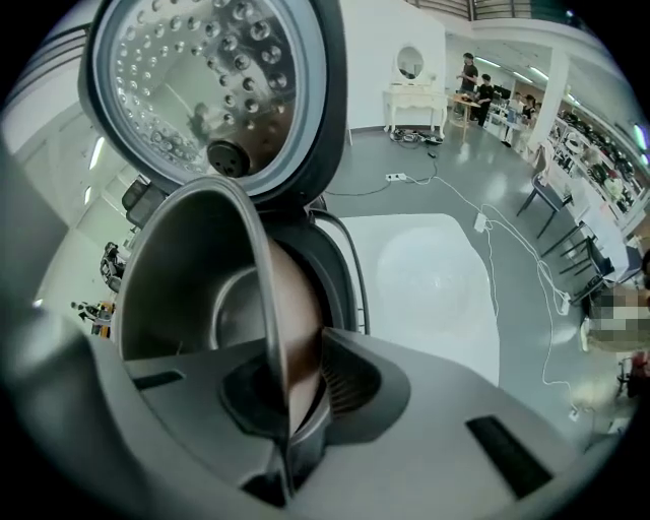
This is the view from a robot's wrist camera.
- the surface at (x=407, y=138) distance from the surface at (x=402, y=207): 1620 mm
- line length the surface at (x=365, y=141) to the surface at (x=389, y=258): 2688 mm
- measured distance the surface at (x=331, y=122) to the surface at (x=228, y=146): 91 mm
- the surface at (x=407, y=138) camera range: 1881 mm
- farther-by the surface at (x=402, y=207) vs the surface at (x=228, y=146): 1201 mm
